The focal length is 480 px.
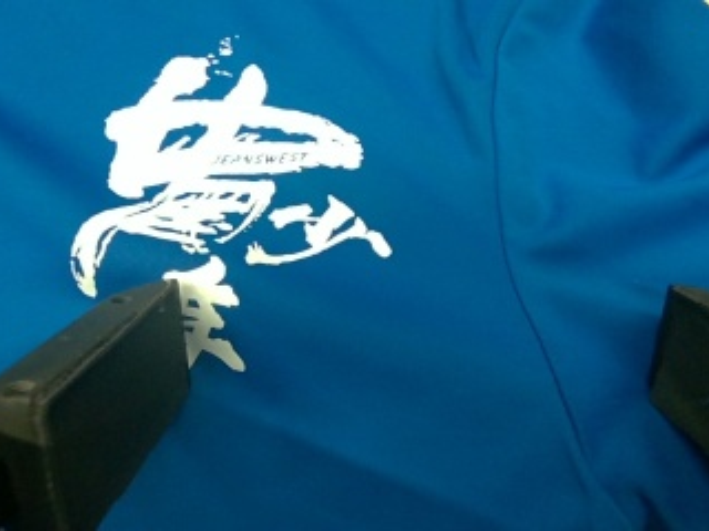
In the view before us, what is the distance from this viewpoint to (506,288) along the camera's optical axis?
3.91 inches

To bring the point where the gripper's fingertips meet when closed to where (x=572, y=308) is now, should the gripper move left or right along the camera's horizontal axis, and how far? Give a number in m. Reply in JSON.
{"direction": "right", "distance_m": 0.031}

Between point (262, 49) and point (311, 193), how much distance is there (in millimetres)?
43

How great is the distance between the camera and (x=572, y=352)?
3.74 inches

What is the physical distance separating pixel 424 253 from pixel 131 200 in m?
0.06

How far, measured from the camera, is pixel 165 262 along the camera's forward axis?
3.99 inches

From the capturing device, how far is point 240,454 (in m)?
0.09

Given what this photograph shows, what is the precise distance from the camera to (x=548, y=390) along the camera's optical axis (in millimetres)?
94

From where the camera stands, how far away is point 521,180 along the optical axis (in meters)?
0.10

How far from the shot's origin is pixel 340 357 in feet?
0.31

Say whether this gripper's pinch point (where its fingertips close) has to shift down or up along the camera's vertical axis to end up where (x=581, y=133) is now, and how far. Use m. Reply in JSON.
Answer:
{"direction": "up", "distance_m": 0.038}

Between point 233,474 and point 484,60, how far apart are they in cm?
10.8

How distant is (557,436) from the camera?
0.301 feet

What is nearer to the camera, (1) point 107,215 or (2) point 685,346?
(2) point 685,346

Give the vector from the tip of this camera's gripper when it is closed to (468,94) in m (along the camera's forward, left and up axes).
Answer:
(0.001, -0.014, 0.047)

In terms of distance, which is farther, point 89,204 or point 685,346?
point 89,204

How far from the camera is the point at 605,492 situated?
0.09 metres

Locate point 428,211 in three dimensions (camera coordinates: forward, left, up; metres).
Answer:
(0.106, -0.016, 0.012)

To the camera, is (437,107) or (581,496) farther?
(437,107)

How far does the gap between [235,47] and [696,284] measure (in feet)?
0.39

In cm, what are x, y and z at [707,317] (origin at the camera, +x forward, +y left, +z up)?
(7.6, -5.8, -0.9)

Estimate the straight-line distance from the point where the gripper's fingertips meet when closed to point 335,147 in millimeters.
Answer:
38

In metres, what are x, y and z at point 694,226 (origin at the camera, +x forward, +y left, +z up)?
(0.101, -0.074, 0.008)

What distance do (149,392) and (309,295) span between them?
34 millimetres
